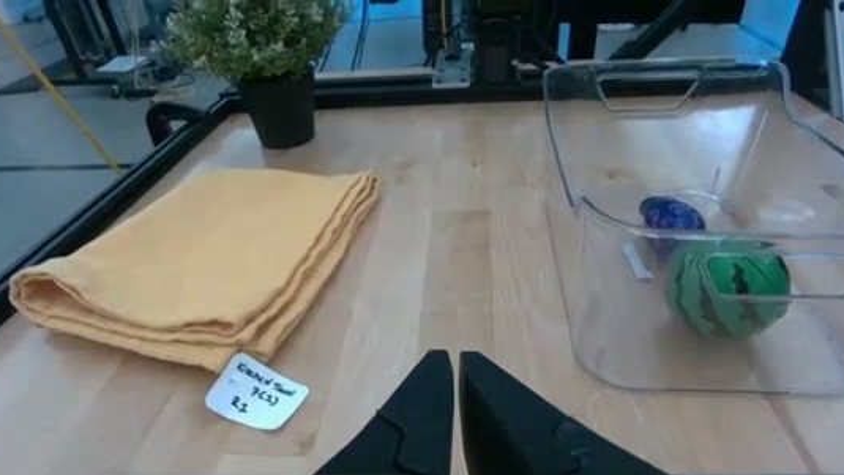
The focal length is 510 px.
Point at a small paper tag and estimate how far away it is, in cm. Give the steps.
Pixel: (254, 396)
Opposite edges: (220, 377), (291, 416)
Apparent size = √((291 - 220)² + (416 - 377)²) = 81 px
Real size ≈ 4.8 cm
Distance = focal length × real size / apparent size = 510 × 4.8 / 81 = 30.2 cm
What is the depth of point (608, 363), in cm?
27.7
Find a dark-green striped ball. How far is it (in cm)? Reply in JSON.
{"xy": [748, 273], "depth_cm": 25.0}
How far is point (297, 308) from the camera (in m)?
0.338
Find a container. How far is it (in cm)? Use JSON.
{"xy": [751, 305], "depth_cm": 23.6}
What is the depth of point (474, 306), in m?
0.342
